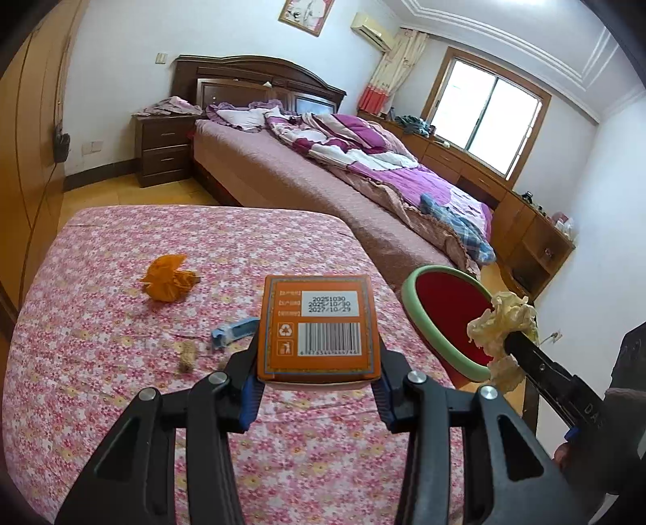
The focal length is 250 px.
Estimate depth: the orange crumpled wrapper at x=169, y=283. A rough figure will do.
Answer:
about 24 centimeters
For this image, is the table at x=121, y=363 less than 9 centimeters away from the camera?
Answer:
no
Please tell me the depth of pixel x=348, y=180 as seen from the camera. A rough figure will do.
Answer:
about 107 centimeters
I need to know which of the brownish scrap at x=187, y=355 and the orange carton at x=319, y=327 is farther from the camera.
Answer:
the brownish scrap
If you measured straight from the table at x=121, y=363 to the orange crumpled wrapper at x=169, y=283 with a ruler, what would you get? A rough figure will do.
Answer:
about 10 centimeters
